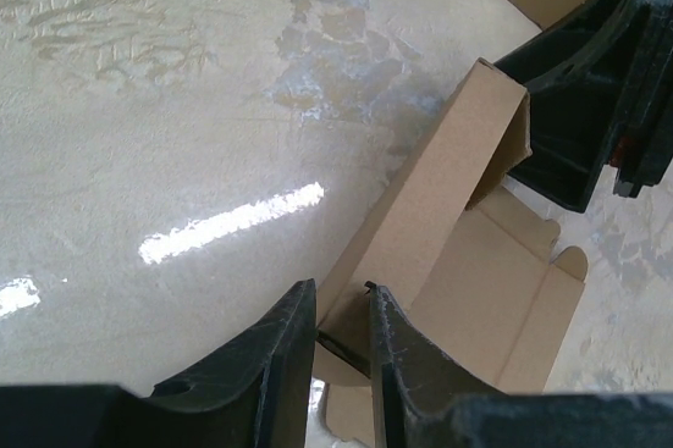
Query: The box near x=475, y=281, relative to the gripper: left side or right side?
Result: Right, I think.
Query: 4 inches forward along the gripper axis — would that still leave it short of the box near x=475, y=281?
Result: no
